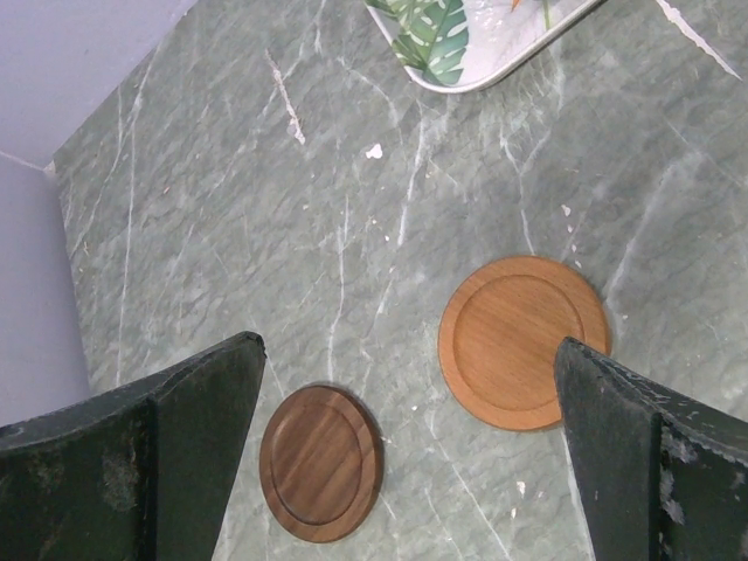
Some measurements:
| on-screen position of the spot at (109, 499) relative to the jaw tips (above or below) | below |
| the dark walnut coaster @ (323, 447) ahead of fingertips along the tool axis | 3.3 cm |
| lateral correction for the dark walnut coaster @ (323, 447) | left 5.6 cm |
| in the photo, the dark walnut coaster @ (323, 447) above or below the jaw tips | below |
